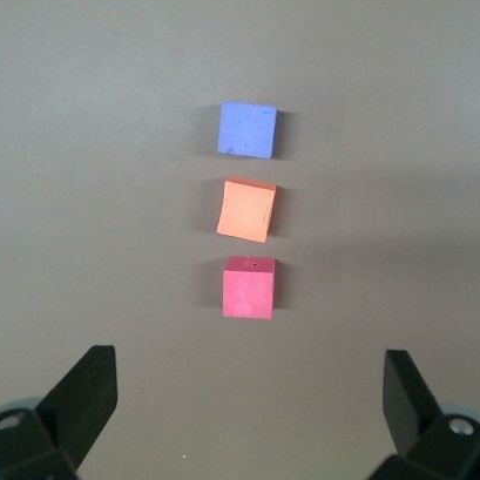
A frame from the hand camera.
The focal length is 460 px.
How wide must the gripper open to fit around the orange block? About 2.2 inches.
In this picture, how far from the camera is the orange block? It's about 20.9 inches away.
